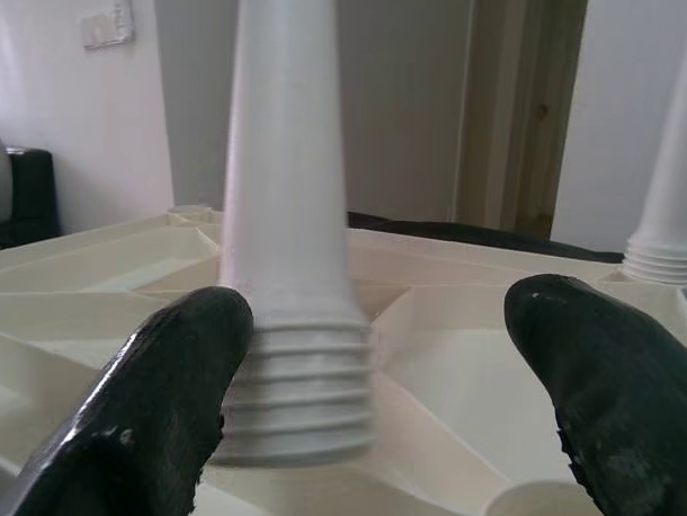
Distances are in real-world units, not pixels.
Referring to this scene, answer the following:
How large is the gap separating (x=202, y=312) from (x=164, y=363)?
0.047 feet

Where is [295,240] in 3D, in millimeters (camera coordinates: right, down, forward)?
(-11, -4, 108)

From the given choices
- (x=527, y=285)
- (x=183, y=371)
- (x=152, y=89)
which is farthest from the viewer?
(x=152, y=89)

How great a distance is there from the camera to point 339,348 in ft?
0.324

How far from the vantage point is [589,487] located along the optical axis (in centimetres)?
7.4

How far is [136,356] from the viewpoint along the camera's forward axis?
0.067m

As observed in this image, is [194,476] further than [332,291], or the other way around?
[332,291]

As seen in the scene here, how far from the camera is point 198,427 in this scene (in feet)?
0.231

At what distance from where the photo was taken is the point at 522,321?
0.092 metres

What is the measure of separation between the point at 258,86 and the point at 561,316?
0.086 m

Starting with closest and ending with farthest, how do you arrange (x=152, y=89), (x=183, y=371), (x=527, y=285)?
(x=183, y=371)
(x=527, y=285)
(x=152, y=89)

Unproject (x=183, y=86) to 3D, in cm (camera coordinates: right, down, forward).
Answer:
(-31.2, -33.4, 87.2)

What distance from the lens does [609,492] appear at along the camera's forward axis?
2.67 inches

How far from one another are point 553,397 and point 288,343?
5.2 cm

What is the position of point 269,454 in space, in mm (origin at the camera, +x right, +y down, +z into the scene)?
(-14, 38, 88)

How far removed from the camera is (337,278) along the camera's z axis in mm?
110

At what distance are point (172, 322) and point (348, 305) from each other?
4.4cm

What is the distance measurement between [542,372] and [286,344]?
51 millimetres

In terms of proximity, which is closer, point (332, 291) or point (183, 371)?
point (183, 371)

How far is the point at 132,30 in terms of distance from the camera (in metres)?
0.879

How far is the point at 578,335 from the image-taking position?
0.076 meters

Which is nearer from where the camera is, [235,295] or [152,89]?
[235,295]
